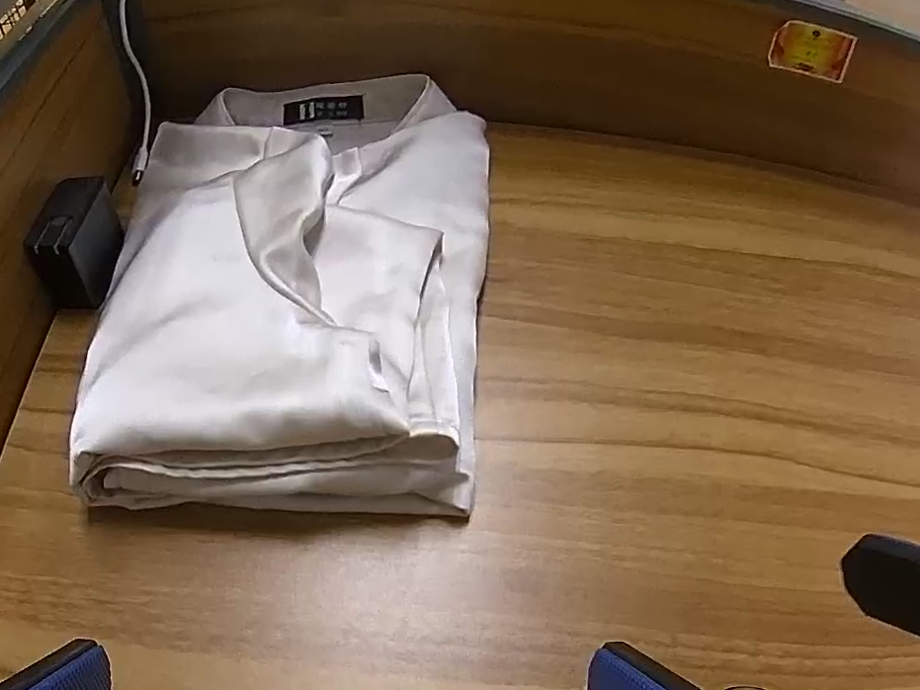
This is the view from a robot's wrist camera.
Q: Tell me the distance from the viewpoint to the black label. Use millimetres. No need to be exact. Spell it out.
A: three hundred ninety-eight millimetres
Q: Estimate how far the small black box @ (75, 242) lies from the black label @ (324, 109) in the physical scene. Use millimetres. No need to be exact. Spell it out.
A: one hundred sixty-five millimetres
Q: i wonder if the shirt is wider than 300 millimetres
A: no
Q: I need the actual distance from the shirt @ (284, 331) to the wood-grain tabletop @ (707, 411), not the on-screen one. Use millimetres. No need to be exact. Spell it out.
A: two hundred three millimetres
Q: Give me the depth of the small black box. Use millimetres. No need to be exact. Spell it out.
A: three hundred forty millimetres
